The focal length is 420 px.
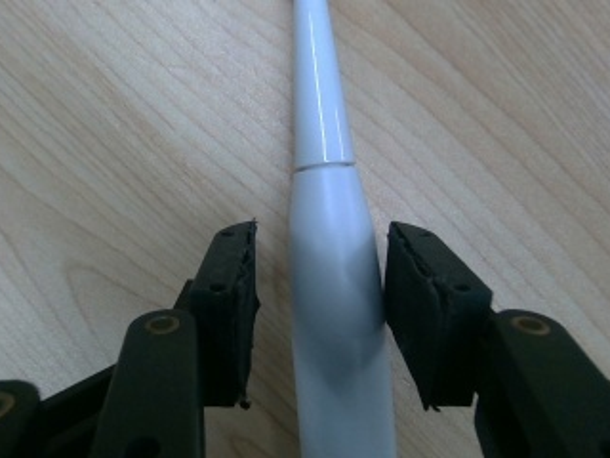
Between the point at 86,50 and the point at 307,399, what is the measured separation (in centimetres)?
10.9

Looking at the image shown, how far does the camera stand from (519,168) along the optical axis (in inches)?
4.93

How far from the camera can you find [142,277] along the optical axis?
0.12 m

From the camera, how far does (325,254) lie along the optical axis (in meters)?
0.09

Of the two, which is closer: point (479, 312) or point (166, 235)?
point (479, 312)

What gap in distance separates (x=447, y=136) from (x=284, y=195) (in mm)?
51

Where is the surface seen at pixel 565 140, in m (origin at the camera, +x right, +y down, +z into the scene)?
(0.077, -0.026, 0.126)

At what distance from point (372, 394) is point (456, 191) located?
0.215 ft

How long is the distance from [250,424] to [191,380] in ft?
0.24

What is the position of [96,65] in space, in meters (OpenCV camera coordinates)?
(-0.058, -0.046, 0.113)

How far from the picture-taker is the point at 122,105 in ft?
0.37

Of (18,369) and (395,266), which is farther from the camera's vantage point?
(18,369)

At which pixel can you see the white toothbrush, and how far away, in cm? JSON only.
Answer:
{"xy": [332, 287], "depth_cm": 8.6}

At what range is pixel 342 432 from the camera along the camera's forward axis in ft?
0.28

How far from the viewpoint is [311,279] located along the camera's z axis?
3.44 inches

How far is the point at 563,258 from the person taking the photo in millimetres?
127

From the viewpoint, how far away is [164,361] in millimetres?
60
